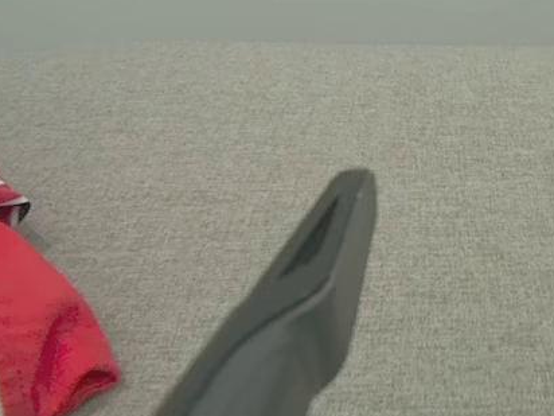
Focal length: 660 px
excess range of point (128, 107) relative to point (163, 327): 112 millimeters
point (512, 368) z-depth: 183 millimeters
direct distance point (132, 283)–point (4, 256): 39 millimeters
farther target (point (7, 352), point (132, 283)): Point (132, 283)
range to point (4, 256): 213 millimeters
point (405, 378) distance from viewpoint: 188 millimeters
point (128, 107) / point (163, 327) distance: 143 millimeters
